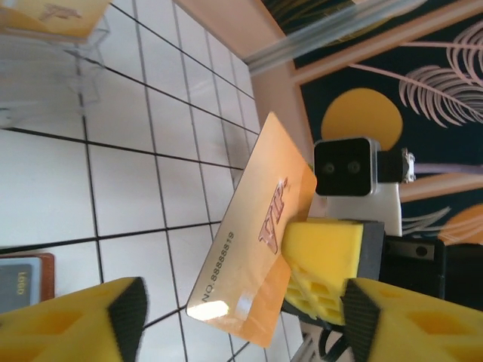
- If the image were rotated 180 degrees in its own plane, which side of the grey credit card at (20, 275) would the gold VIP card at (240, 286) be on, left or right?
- left
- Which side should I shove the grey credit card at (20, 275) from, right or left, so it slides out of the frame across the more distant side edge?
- left
